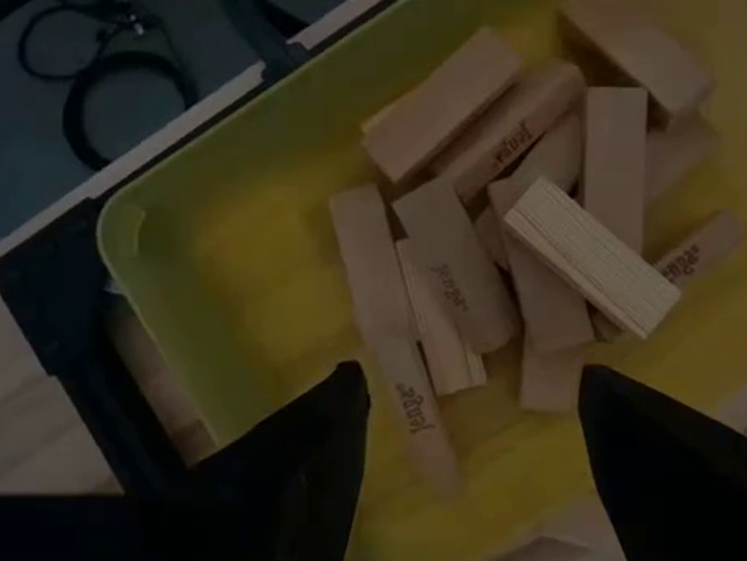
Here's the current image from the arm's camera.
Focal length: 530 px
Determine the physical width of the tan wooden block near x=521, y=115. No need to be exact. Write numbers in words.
twenty-five millimetres
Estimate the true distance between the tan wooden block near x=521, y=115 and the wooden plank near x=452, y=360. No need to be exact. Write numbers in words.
one hundred nine millimetres
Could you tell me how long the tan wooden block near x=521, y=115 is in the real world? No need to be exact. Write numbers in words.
seventy-one millimetres
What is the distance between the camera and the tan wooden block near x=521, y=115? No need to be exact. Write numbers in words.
two hundred twenty-five millimetres
